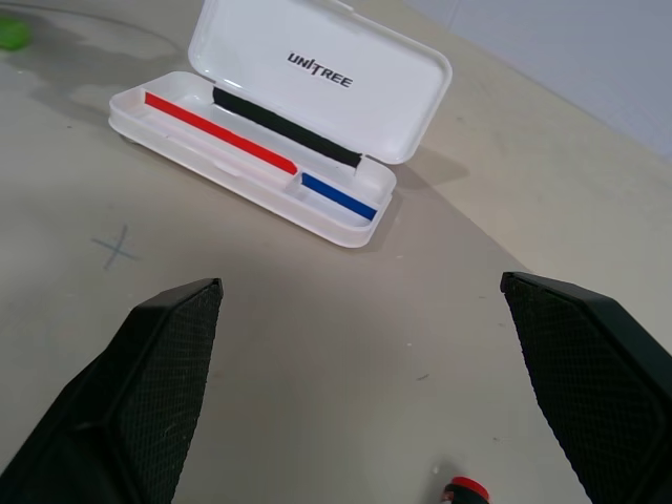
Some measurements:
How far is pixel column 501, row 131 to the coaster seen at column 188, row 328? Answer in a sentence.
No coaster in view, so I can't say.

